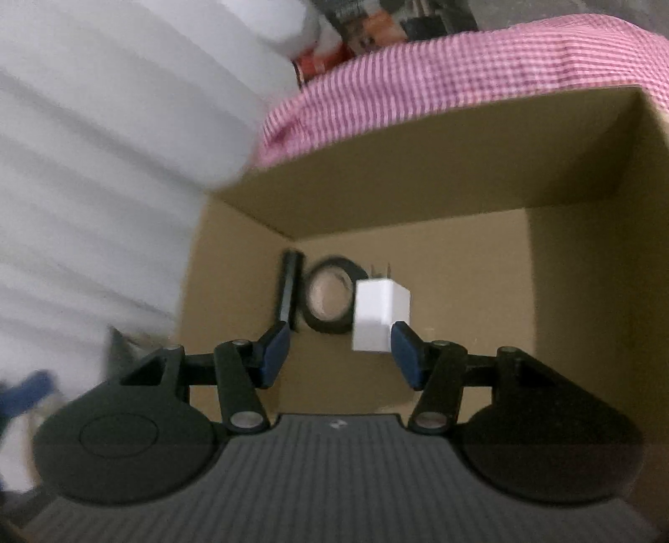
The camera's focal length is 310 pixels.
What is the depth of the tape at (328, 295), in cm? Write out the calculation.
Physical size ≈ 7.5 cm
Edge pixels: (319, 331), (342, 257)
Apparent size = √((342 − 319)² + (331 − 257)²) = 77 px
Distance = focal length × physical size ÷ apparent size = 310 × 7.5 ÷ 77 = 30.2 cm
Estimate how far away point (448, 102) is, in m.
0.308
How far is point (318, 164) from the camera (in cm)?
22.7
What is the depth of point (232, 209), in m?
0.286
